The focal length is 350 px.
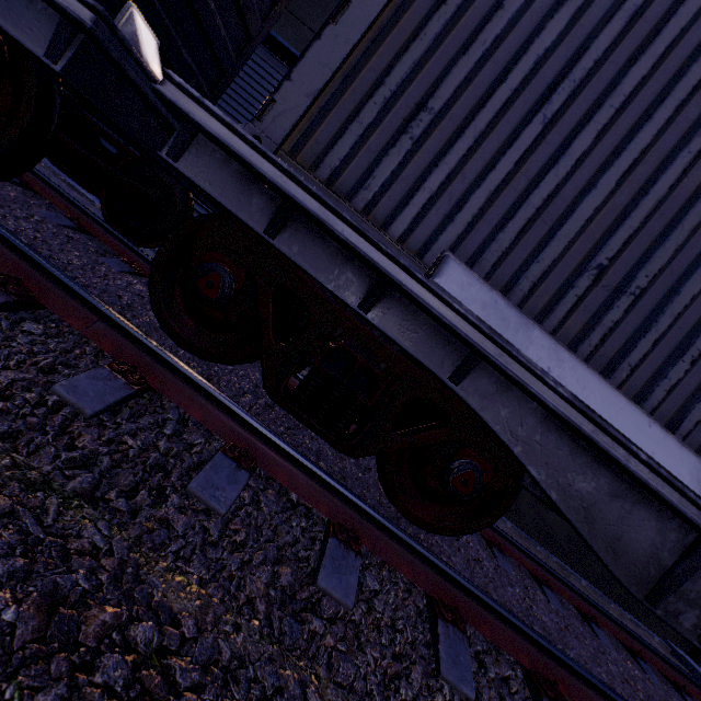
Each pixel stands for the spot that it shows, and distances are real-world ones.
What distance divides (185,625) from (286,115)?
2.46 meters

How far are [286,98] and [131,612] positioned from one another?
2498 mm

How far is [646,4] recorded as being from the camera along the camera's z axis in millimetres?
2104

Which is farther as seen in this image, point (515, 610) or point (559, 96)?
point (515, 610)

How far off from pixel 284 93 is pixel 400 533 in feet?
8.89

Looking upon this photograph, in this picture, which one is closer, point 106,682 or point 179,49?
point 106,682

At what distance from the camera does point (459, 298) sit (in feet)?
6.57

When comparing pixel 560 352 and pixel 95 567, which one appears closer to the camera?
pixel 95 567

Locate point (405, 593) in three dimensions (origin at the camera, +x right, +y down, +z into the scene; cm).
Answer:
(33, 143, 207)

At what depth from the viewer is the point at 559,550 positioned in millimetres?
7309

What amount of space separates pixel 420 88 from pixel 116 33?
5.50 ft

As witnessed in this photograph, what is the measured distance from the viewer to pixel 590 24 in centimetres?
212

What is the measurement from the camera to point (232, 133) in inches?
74.9

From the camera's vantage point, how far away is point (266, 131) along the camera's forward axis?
80.9 inches

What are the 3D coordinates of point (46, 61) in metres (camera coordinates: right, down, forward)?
(-1.61, -1.53, 1.86)

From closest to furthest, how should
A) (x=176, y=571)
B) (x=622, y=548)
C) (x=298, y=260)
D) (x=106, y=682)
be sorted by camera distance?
(x=106, y=682), (x=176, y=571), (x=298, y=260), (x=622, y=548)

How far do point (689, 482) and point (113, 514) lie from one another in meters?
3.05

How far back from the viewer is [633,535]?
2225mm

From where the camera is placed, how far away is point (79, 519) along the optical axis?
1.25 meters

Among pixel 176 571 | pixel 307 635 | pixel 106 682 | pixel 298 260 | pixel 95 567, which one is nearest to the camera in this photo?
pixel 106 682

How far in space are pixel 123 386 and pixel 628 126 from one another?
3314 mm

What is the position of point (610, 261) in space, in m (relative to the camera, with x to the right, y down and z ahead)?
(1.62, -0.56, 2.19)

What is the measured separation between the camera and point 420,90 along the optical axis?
2129mm
